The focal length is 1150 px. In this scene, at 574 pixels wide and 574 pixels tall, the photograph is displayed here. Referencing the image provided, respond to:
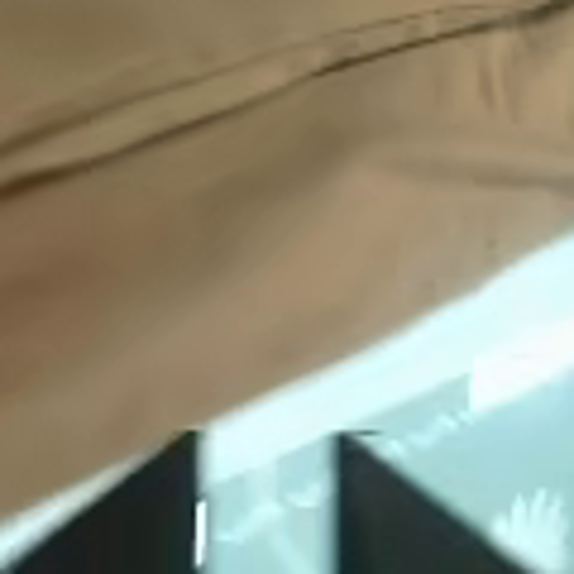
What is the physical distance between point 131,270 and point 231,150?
0.045 metres

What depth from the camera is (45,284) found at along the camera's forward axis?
267 millimetres

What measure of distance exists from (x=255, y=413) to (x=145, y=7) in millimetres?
127

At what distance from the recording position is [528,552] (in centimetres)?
52.3

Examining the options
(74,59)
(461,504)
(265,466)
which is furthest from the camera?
(461,504)

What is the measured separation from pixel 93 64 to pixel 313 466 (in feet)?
0.529

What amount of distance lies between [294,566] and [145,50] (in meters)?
0.180

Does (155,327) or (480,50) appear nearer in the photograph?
(155,327)

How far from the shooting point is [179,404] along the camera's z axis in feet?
1.026

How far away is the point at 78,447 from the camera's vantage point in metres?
0.287

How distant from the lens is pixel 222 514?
337 mm

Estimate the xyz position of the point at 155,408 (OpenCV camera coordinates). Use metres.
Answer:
(-0.035, 0.032, 0.305)

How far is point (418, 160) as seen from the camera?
38.1 centimetres

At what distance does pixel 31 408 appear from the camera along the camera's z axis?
0.271 metres

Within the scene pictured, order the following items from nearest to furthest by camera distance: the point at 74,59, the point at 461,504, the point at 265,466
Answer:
the point at 74,59 < the point at 265,466 < the point at 461,504

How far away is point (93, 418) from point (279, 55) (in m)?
0.110

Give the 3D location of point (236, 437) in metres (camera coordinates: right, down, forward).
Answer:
(-0.015, 0.044, 0.336)

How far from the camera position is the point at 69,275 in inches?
10.71

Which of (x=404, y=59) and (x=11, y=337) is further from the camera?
(x=404, y=59)

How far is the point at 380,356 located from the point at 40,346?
0.490 feet

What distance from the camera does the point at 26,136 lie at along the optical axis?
253 mm

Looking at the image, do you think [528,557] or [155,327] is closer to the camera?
[155,327]

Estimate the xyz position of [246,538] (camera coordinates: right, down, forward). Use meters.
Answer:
(-0.012, 0.077, 0.349)
